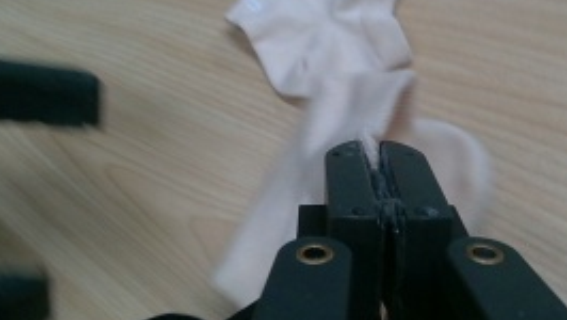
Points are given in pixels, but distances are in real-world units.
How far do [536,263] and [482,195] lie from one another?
0.104 feet

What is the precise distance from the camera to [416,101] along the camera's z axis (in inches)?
8.28

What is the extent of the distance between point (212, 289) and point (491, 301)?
0.14 metres

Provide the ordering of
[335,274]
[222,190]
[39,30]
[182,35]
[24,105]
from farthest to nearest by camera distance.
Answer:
[39,30] > [182,35] > [222,190] > [24,105] > [335,274]

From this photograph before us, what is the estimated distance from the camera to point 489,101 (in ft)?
0.66

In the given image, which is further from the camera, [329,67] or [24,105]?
[329,67]

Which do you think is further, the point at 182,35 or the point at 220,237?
the point at 182,35

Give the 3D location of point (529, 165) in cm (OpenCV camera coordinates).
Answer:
(9.9, 0.2, 17.6)

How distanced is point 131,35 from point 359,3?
0.14 meters

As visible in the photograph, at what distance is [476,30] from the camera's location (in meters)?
0.23

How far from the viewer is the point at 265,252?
14.3cm

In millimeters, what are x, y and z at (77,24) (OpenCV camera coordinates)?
(-133, -89, 318)

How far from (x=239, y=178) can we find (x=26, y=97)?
0.09 metres

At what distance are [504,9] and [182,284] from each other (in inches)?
8.17

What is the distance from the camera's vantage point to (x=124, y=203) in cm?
21.5

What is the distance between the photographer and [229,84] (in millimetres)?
247

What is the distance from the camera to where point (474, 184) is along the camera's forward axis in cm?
17.5

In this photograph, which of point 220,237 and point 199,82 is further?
point 199,82

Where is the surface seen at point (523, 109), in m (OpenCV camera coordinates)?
(0.105, -0.022, 0.192)

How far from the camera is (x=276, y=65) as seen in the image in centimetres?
24.3

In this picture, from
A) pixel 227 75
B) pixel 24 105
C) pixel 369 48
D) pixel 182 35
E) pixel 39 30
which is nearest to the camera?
pixel 24 105

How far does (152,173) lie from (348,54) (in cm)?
11.1

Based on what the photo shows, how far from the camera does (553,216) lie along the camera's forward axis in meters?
0.16
